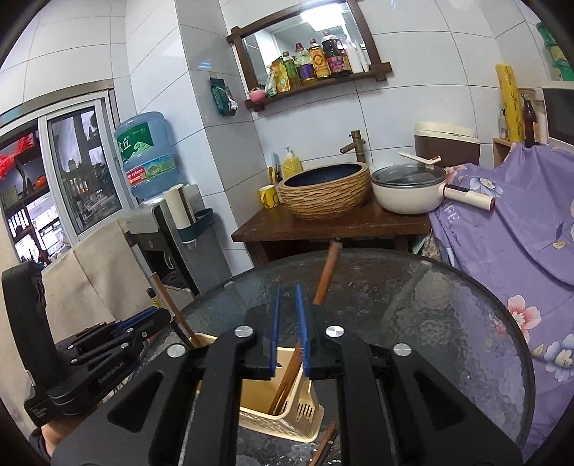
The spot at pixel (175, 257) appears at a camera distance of 87.8 cm.
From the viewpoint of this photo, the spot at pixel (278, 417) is 12.4 cm away.
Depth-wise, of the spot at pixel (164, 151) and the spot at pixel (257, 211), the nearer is the spot at pixel (164, 151).
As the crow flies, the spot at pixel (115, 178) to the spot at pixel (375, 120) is 136.7 cm.
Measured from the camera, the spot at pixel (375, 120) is 90.8 cm away.
